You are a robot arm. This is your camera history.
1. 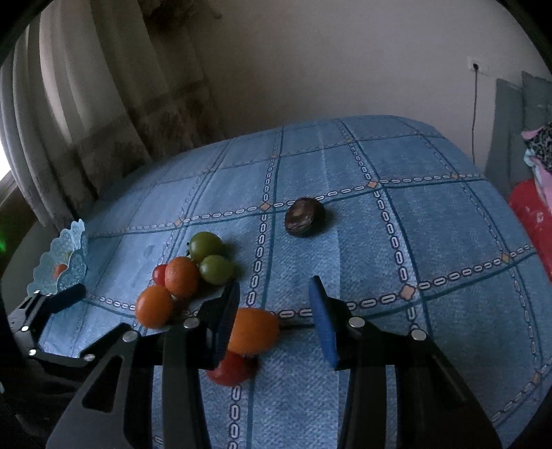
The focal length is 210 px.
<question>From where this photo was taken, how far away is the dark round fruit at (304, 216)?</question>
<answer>about 191mm</answer>
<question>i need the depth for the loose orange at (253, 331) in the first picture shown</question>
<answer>about 122mm</answer>
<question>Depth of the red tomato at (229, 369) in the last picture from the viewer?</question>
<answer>about 114mm</answer>
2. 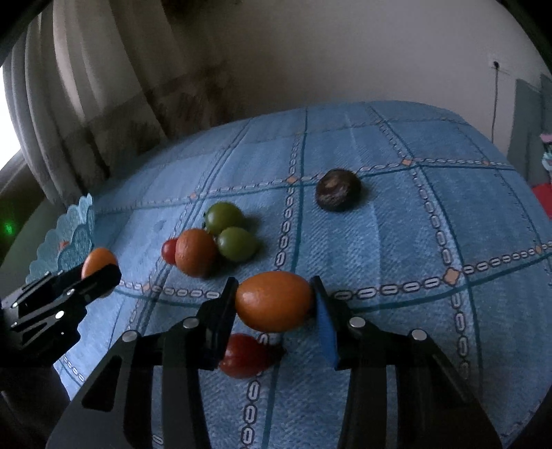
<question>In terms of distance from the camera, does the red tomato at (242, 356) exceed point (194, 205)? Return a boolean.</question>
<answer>false</answer>
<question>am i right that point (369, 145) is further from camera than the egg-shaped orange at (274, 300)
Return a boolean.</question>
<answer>true</answer>
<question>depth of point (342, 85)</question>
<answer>about 830mm</answer>
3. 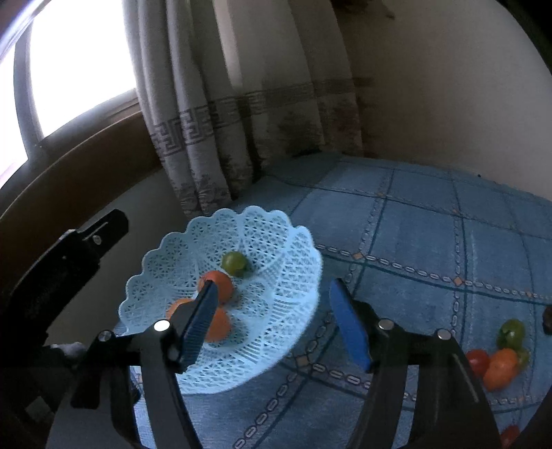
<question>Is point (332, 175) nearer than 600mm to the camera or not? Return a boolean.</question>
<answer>true</answer>
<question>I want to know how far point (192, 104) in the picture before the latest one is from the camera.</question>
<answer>about 669mm</answer>
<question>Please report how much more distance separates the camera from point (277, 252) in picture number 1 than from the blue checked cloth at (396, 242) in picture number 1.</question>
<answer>about 35mm</answer>
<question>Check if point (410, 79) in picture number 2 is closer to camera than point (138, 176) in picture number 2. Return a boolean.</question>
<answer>false</answer>
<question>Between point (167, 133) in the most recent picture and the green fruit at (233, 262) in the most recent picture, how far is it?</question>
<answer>about 195mm</answer>
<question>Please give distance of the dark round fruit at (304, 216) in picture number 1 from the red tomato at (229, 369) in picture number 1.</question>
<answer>about 141mm</answer>
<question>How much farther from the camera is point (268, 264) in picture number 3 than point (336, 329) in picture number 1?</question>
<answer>175mm</answer>
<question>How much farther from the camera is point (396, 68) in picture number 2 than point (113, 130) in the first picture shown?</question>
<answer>207mm</answer>
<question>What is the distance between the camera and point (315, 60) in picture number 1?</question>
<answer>about 772mm</answer>
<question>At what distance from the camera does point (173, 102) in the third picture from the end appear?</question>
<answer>about 646mm</answer>
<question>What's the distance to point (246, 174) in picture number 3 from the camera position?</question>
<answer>about 394mm</answer>
